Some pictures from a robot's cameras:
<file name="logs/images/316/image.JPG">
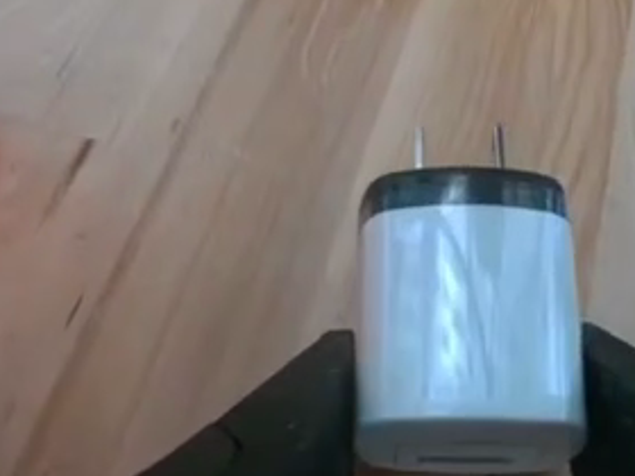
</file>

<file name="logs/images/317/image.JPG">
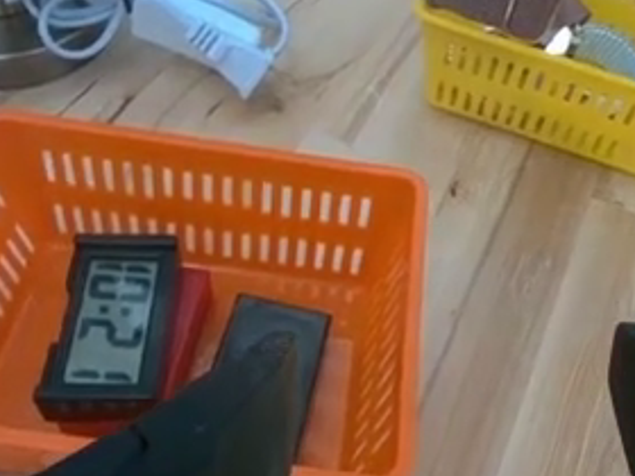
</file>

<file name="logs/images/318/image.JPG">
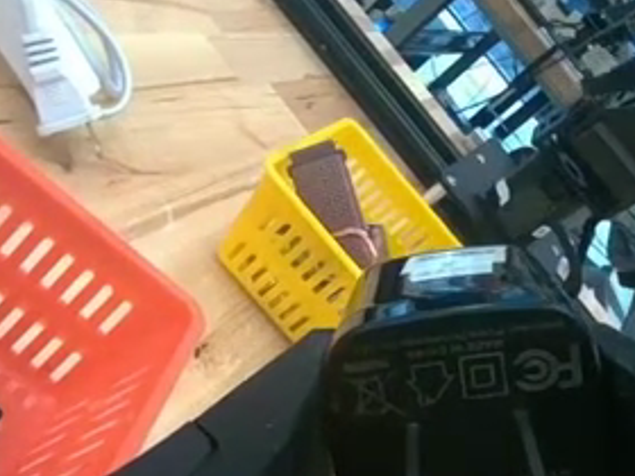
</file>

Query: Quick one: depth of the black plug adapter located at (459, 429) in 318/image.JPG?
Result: About 0.087 meters
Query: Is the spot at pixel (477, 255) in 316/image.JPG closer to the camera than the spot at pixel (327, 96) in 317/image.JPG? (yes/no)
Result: Yes
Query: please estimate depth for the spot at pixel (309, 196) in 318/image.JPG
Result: About 0.316 meters
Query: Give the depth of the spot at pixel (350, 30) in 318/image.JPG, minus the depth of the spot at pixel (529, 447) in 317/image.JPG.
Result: 0.376 meters
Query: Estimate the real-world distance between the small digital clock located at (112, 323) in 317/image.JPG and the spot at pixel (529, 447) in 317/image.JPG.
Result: About 0.148 meters
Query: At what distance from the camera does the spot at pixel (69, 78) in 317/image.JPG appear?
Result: About 0.360 meters
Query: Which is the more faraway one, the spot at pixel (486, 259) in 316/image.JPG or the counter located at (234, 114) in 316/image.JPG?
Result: The counter located at (234, 114) in 316/image.JPG
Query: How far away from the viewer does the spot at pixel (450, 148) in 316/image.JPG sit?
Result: About 0.135 meters
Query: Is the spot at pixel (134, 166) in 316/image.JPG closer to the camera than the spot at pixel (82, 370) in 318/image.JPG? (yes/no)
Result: Yes
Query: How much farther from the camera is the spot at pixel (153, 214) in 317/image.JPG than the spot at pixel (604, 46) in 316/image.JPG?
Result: 0.133 meters
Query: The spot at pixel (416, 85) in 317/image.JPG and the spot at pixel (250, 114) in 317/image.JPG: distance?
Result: About 0.087 meters
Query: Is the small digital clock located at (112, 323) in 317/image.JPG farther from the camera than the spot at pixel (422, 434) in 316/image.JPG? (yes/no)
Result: Yes
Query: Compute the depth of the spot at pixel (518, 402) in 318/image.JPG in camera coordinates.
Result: About 0.085 meters
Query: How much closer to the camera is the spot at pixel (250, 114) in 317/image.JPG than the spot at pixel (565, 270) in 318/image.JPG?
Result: 0.240 meters
